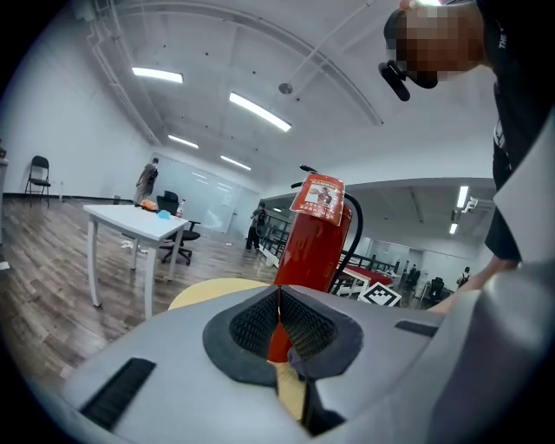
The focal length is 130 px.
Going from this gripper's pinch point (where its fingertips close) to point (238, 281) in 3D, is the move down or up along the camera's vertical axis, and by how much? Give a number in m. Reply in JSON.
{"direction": "down", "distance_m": 0.245}

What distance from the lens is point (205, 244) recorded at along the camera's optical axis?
3249 millimetres

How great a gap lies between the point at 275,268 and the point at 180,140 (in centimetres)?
548.6

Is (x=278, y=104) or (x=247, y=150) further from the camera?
(x=247, y=150)

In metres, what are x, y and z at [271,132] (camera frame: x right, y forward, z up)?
(-0.196, 3.560, 2.754)

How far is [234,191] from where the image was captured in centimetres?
565.5

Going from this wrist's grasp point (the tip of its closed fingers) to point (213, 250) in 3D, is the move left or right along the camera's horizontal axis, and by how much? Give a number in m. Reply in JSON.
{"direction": "left", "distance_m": 1.613}

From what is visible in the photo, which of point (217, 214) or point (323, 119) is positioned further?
point (217, 214)

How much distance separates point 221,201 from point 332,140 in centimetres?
475.4

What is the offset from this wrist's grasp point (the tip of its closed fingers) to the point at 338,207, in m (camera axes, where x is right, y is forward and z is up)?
(0.116, 0.145, 0.083)

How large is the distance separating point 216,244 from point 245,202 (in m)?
2.85

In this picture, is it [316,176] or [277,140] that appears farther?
[277,140]

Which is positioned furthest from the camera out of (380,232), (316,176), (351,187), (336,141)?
(380,232)

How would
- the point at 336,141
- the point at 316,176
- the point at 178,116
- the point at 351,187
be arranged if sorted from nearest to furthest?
the point at 316,176
the point at 351,187
the point at 336,141
the point at 178,116

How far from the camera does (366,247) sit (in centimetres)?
662.3

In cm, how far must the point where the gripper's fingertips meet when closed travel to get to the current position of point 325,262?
18.4

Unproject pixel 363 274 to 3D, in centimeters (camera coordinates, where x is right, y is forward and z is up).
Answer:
(135.7, 178.7, -83.7)

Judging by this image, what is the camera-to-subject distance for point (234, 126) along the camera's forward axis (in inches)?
144.06

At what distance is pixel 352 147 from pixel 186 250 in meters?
3.82

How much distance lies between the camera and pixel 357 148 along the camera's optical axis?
7.145 feet

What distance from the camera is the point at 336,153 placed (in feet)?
8.70

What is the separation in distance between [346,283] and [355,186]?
2.47 meters

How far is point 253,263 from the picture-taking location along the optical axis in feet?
10.42

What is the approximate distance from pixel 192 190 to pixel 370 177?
19.587ft

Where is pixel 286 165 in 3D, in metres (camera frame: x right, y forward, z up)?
(0.318, 4.769, 2.171)

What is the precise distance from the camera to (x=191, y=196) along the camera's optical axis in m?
4.84

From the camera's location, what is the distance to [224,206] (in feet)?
17.96
